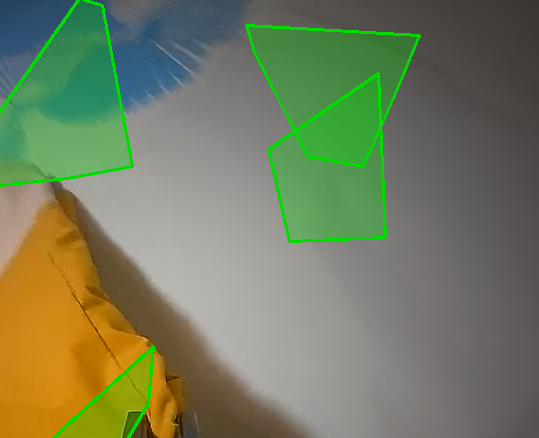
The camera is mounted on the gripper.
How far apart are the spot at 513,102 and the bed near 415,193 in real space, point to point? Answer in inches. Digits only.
4.0

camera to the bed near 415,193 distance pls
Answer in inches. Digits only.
11.6

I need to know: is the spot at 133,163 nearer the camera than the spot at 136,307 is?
no

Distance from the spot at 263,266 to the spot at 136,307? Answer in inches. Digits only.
3.1

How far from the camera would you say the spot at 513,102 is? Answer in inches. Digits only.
12.4

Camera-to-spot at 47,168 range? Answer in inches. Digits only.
16.7

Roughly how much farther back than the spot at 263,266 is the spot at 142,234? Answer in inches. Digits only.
1.8

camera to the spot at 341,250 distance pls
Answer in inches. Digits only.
11.2

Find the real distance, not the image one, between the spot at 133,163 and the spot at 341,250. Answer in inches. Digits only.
7.2

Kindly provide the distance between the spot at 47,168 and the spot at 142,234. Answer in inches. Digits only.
5.7

